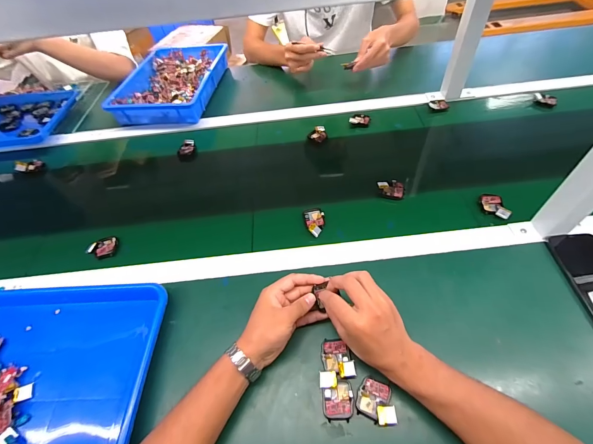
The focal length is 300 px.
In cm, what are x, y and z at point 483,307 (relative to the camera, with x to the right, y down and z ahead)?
(27.5, 12.5, 43.2)

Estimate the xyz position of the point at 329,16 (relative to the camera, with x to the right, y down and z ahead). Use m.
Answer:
(0.106, -0.651, 0.931)

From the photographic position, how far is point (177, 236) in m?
0.60

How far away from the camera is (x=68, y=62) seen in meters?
0.81

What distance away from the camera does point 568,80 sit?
0.60m

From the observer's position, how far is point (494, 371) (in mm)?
385

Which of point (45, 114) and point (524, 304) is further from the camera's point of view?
point (45, 114)

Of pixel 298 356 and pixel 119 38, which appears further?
pixel 119 38

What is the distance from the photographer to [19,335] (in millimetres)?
475

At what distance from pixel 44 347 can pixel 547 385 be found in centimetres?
70.0

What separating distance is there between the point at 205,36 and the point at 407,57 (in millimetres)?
1786

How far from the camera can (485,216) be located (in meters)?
0.53

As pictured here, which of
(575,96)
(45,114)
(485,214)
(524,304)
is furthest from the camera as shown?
(45,114)

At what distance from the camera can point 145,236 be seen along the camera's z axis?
58.0cm

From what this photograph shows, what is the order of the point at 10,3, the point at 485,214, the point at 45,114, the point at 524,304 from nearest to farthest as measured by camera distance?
the point at 10,3 → the point at 524,304 → the point at 485,214 → the point at 45,114

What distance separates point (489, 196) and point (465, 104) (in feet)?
1.14

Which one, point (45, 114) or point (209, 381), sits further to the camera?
point (45, 114)

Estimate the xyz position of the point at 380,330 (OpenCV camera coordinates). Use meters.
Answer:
(0.098, 0.126, 0.346)

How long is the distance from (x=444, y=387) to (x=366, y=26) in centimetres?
105.9

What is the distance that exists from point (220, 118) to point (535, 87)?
0.75 meters

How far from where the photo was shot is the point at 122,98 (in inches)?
30.87

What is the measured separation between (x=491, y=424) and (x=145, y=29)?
265.0cm

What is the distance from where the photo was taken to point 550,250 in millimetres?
467
